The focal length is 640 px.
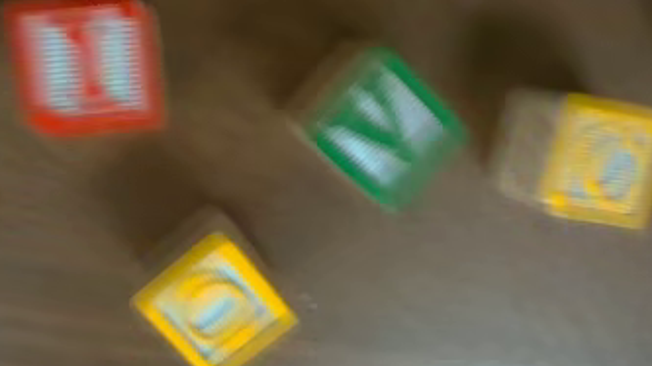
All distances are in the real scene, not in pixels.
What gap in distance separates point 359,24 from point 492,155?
59mm

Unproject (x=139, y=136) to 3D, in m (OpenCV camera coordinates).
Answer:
(-0.054, -0.014, 0.180)

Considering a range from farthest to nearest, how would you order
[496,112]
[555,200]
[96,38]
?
[496,112] > [555,200] > [96,38]

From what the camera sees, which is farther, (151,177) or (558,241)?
(558,241)

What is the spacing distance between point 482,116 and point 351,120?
0.057 meters

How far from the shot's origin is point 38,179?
176mm

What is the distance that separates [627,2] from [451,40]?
56 millimetres

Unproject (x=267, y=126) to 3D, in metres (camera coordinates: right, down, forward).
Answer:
(-0.018, -0.017, 0.188)

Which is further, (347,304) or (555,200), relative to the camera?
(347,304)

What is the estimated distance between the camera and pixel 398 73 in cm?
16.3

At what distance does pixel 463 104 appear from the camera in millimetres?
200

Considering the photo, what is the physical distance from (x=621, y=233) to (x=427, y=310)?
70 millimetres

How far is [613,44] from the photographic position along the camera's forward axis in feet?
0.677

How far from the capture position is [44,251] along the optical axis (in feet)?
0.592

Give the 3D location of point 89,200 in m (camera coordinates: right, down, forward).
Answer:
(-0.070, 0.005, 0.180)

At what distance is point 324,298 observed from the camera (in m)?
0.204

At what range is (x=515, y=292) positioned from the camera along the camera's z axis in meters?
0.218

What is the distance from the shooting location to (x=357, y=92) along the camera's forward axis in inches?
6.37

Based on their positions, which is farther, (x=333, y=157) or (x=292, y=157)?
(x=292, y=157)

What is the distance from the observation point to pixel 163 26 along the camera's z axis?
0.175 m

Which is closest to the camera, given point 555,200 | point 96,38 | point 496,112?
point 96,38

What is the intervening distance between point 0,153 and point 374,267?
0.387 ft

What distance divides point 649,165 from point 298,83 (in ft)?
0.323
